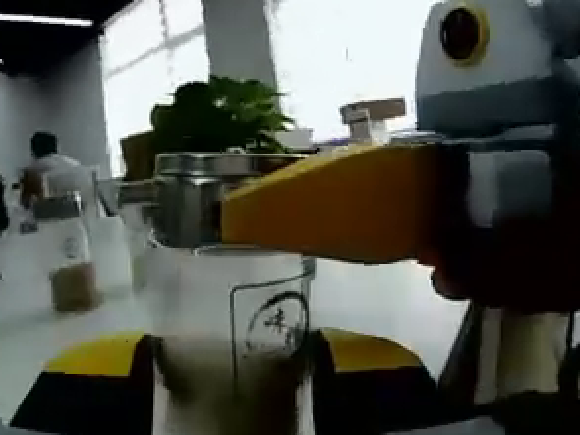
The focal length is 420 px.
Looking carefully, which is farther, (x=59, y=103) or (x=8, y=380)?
(x=59, y=103)

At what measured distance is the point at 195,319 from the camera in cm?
9.6

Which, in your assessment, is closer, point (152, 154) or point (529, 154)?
point (529, 154)

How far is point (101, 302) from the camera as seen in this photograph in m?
0.404

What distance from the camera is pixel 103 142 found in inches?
164.99

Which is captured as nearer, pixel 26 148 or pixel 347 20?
pixel 347 20

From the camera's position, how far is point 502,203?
3.82 inches

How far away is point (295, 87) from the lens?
8.993 ft

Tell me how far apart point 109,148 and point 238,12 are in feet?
7.370

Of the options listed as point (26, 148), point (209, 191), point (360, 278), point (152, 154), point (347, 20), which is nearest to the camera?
point (209, 191)

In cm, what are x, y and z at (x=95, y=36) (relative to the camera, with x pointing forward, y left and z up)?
(400.4, 220.5, 202.7)

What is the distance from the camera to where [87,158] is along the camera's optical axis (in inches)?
174.35

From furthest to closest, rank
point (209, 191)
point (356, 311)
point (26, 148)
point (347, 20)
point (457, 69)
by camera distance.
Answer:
point (26, 148)
point (347, 20)
point (356, 311)
point (457, 69)
point (209, 191)

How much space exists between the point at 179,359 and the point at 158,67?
3.907 metres

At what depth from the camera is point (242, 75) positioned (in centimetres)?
292.9

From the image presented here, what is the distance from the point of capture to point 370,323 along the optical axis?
30.3 cm

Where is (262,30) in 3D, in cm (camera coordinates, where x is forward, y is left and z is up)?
(274.6, 17.8, 133.1)

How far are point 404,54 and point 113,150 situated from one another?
127.28 inches

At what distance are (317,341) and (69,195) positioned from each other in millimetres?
346

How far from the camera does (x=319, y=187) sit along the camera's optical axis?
3.21 inches

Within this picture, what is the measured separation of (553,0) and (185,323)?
18.7cm

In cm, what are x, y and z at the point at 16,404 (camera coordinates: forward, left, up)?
(19.7, 16.1, -12.5)
